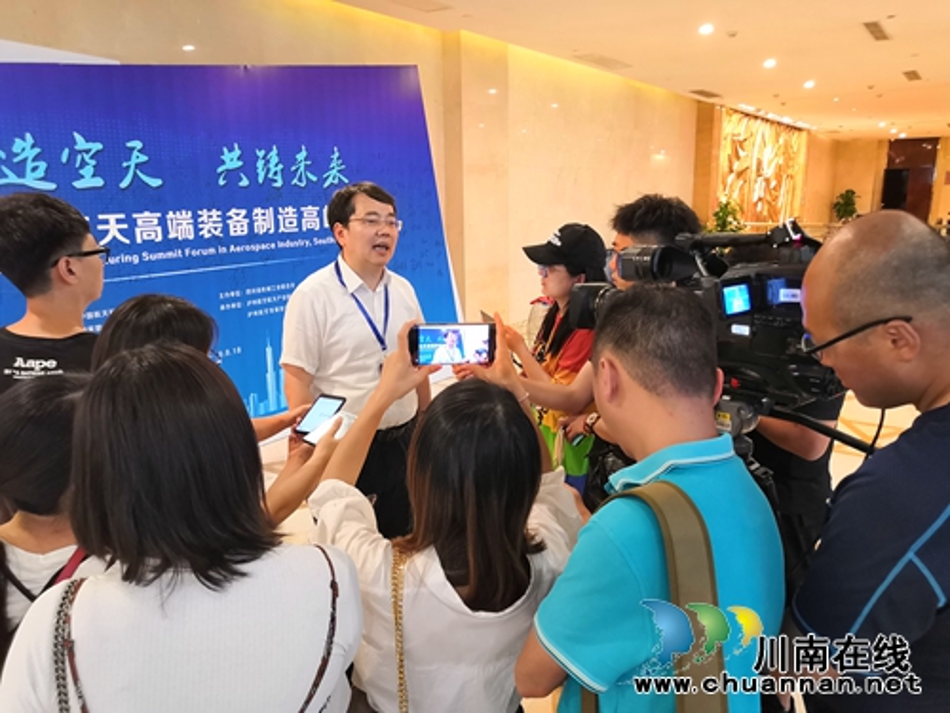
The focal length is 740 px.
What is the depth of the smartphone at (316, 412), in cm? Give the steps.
Edges: (295, 433), (342, 396)
Real size parallel to the image plane ~ 15.6 cm
Apparent size = sqrt((342 - 295)**2 + (433 - 396)**2) = 60 px
Distance from the camera = focal length * real size / apparent size = 740 * 15.6 / 60 = 192.4 cm
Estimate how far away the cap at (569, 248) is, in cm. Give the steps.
Edges: (525, 254), (603, 241)
Real size parallel to the image plane ~ 23.5 cm
Apparent size = sqrt((603 - 525)**2 + (254 - 241)**2) = 79 px
Distance from the camera = focal length * real size / apparent size = 740 * 23.5 / 79 = 220.1 cm
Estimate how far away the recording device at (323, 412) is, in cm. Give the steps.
Edges: (295, 433), (339, 396)
Real size parallel to the image plane ~ 15.1 cm
Apparent size = sqrt((339 - 295)**2 + (433 - 396)**2) = 57 px
Distance from the camera = focal length * real size / apparent size = 740 * 15.1 / 57 = 196.0 cm
